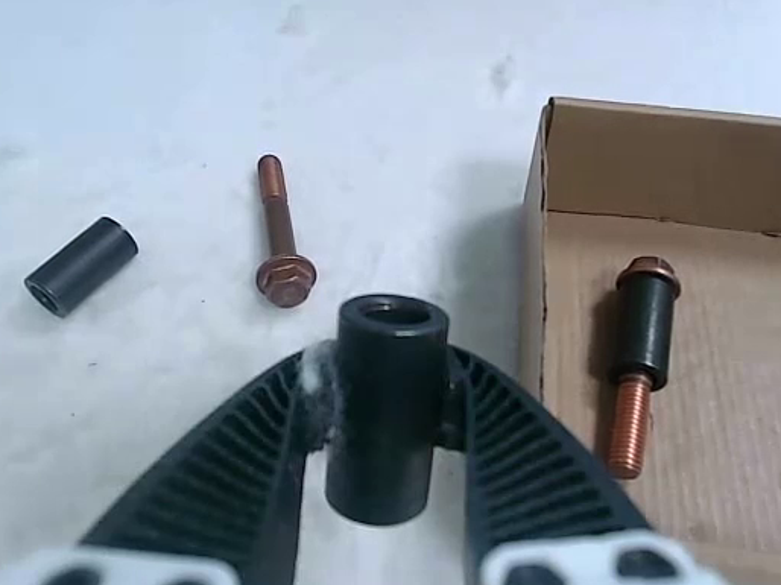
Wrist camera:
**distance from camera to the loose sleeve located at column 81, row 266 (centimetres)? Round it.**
About 23 cm

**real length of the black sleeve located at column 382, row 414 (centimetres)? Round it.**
About 4 cm

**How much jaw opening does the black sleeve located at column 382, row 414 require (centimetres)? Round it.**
About 2 cm

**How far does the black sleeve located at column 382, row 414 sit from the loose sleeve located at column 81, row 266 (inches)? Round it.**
About 6 in

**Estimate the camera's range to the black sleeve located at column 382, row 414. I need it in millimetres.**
About 119 mm

